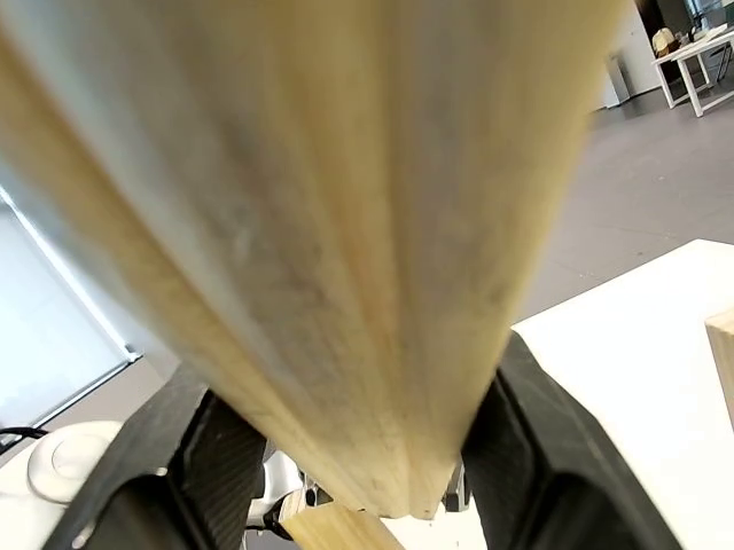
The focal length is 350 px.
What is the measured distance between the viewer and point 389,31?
0.029m

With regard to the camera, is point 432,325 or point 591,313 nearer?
point 432,325

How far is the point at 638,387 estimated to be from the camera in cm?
41.9

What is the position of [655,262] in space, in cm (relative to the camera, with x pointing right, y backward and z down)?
(51.5, -61.6, -6.0)

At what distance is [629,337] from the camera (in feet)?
1.628

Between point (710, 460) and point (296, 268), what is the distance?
450 millimetres

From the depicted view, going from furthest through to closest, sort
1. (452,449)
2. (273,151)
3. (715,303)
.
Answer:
(715,303) → (452,449) → (273,151)

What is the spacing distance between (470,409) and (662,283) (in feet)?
2.217

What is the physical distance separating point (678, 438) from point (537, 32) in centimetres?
46.3

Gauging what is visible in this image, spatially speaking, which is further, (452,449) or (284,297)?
(452,449)

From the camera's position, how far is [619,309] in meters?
0.558

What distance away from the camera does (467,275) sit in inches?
1.67

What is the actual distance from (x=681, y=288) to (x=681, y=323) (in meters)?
0.093

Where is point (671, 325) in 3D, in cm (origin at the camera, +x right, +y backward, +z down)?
(42.0, -47.5, 4.0)

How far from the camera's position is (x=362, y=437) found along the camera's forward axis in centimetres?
6.4

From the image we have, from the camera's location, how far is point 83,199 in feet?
0.116

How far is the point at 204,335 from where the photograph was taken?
4.7 cm

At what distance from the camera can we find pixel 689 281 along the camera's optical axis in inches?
20.76

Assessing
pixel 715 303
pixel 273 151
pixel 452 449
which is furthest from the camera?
pixel 715 303

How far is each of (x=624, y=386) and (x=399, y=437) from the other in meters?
0.490

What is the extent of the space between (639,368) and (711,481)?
0.169m

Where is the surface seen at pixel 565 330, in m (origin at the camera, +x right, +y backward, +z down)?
(0.338, -0.585, 0.057)

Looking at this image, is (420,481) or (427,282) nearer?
(427,282)
